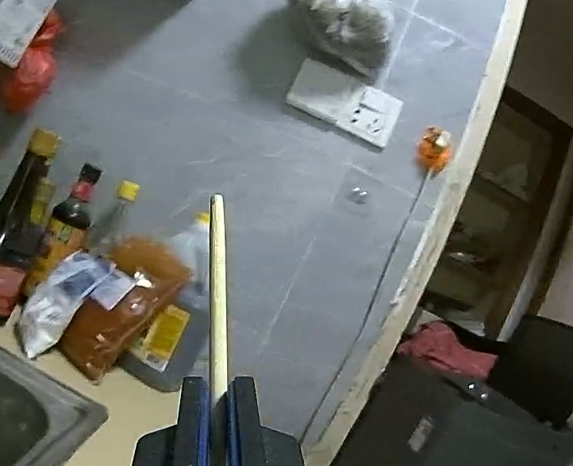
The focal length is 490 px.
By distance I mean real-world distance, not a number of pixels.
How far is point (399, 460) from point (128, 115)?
3.681 feet

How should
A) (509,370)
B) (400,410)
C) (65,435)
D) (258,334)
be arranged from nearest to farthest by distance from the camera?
(65,435)
(258,334)
(400,410)
(509,370)

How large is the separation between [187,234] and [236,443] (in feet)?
1.99

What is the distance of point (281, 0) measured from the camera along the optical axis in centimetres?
76.0

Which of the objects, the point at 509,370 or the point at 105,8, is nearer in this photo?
the point at 105,8

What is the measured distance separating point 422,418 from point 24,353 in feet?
3.51

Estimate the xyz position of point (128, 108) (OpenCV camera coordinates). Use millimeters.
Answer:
(-252, -208, 751)

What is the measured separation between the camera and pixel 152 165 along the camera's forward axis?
0.75 m

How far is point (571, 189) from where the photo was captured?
1.94m

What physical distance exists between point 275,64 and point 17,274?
0.50 m

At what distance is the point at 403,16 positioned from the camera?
0.77 meters

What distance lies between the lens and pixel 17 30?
592 mm

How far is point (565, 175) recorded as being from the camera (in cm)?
198.2

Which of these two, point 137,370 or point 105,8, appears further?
point 105,8

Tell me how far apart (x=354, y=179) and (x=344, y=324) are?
228 mm

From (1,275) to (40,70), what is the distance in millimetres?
347

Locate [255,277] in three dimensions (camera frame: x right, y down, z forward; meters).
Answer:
(-0.048, 0.069, 0.751)

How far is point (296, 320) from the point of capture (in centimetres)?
75.4

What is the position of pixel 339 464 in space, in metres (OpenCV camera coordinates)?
(0.207, 0.802, 1.575)

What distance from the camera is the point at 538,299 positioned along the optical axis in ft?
6.10

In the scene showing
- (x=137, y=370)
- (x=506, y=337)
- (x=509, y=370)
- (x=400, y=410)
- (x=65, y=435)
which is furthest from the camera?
(x=506, y=337)

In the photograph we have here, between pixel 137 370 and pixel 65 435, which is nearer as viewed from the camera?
pixel 65 435

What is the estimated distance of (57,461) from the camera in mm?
365
